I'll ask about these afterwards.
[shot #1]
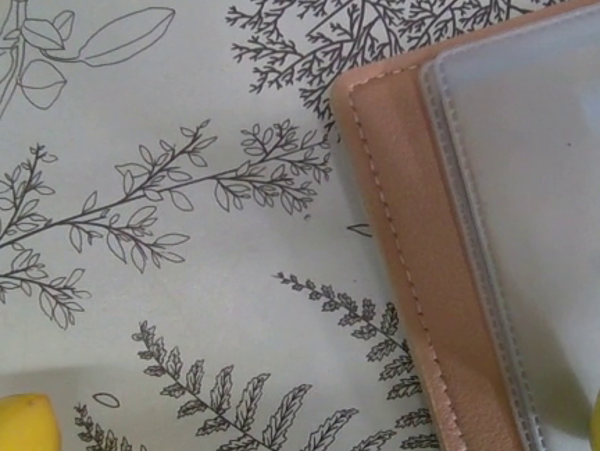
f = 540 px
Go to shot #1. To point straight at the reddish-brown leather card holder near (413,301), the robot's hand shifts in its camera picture up.
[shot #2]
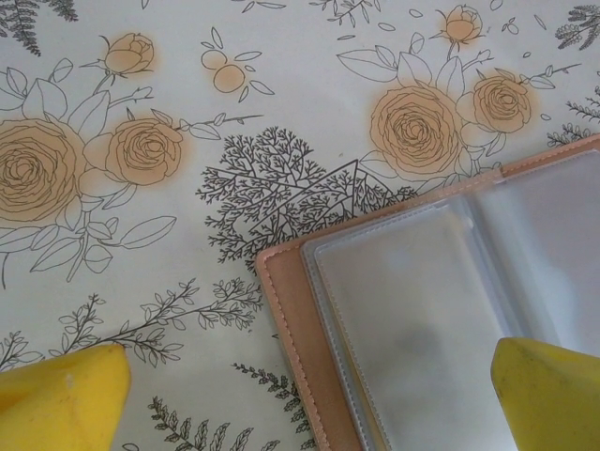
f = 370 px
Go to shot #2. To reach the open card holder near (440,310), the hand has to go right.
